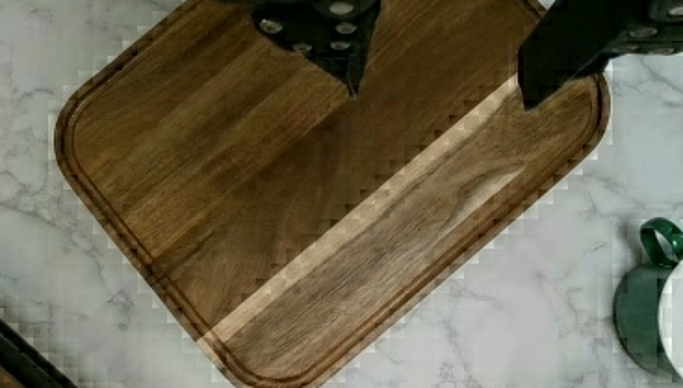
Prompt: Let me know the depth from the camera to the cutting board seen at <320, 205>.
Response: From the lens, the cutting board seen at <320, 205> is about 0.465m away.

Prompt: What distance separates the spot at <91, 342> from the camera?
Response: The spot at <91, 342> is at a depth of 0.463m.

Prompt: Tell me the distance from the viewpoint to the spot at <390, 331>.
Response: From where the picture was taken, the spot at <390, 331> is about 0.467m away.

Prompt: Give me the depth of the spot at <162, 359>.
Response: The camera is separated from the spot at <162, 359> by 0.462m.

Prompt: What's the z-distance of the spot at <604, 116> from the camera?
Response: The spot at <604, 116> appears at a camera distance of 0.484m.

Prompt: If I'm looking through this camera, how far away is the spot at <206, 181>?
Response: The distance from the camera to the spot at <206, 181> is 0.466m.

